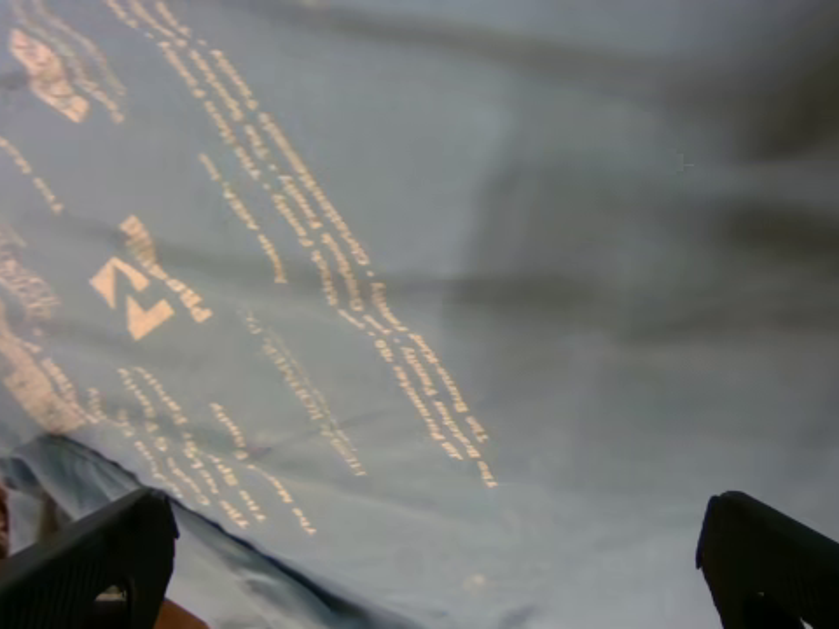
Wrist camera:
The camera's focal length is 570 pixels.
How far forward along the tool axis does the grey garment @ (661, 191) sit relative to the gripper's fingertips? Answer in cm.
7.3 centimeters

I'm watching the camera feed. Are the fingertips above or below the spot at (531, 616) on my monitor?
above

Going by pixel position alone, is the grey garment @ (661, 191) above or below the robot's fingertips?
above

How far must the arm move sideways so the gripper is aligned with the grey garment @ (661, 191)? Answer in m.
0.057 meters right

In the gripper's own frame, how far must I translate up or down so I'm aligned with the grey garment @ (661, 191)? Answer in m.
0.039 meters up

